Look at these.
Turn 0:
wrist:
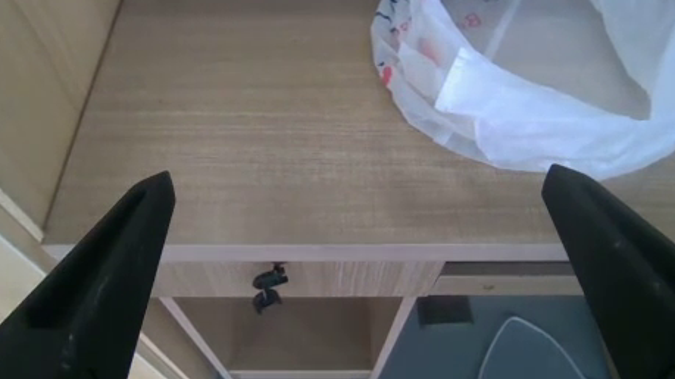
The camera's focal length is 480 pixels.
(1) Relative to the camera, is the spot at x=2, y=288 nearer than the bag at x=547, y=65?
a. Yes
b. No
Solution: a. Yes
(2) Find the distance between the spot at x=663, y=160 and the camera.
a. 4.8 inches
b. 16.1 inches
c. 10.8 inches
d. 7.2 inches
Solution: b. 16.1 inches
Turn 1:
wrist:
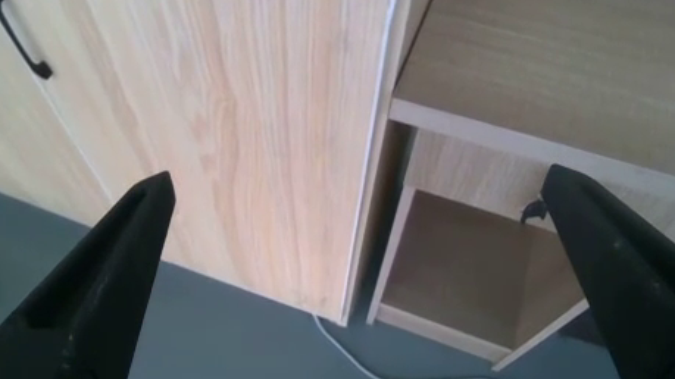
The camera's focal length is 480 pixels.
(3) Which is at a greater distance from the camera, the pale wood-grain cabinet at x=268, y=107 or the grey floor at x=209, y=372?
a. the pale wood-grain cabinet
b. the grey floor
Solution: b. the grey floor
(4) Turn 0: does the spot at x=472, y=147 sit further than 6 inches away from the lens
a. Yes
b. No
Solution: a. Yes
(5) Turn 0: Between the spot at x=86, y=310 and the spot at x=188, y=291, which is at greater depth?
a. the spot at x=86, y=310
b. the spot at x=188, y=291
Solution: b. the spot at x=188, y=291
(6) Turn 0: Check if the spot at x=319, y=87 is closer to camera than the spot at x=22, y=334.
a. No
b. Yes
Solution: a. No
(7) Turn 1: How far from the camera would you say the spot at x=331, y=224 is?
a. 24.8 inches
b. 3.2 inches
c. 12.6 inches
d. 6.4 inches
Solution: a. 24.8 inches
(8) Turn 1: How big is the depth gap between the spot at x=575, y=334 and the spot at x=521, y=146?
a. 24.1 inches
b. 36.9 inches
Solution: a. 24.1 inches
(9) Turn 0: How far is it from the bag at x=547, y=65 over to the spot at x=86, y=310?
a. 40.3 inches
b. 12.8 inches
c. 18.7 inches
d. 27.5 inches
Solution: c. 18.7 inches
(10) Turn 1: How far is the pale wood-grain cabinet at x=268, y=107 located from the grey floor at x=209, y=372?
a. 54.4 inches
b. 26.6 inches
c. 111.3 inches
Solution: b. 26.6 inches
